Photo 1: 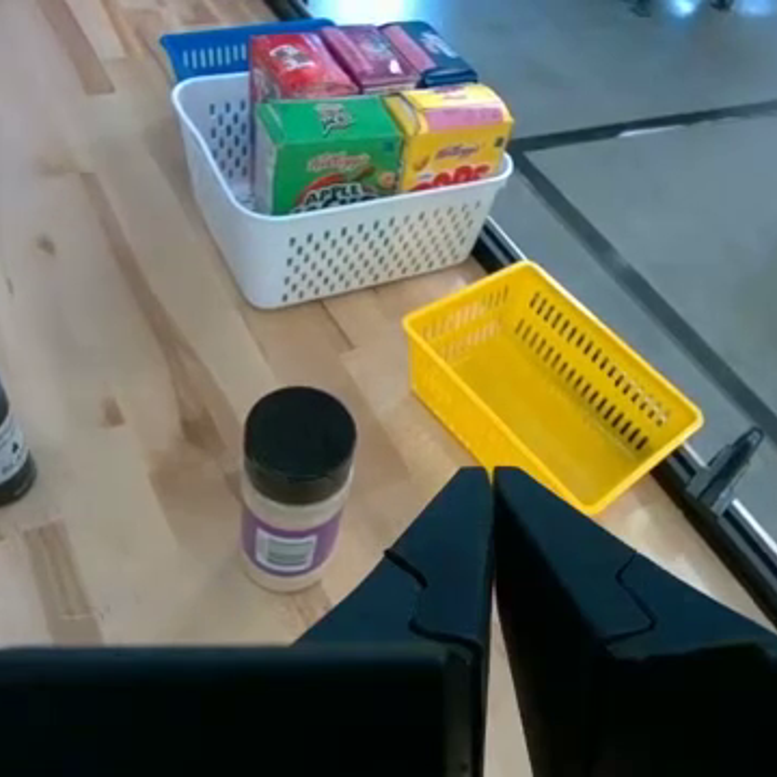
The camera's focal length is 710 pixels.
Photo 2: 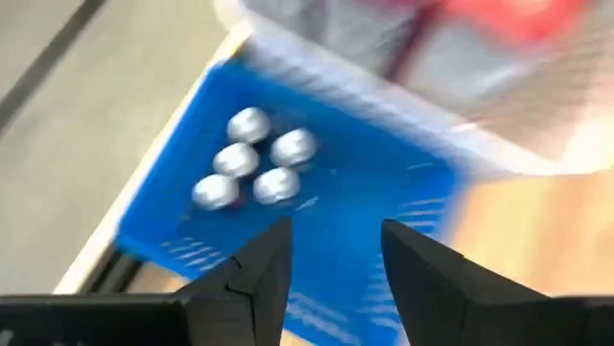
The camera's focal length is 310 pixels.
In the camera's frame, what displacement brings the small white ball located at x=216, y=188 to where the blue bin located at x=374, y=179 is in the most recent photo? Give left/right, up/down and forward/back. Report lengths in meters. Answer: 0.095 metres right, 0.005 metres up, 0.040 metres forward.
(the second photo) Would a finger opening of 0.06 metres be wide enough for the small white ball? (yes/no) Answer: Yes.
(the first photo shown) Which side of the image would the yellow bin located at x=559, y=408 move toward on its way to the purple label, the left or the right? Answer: Left.
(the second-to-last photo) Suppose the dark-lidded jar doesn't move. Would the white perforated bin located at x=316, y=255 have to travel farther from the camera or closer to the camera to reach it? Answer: Closer.
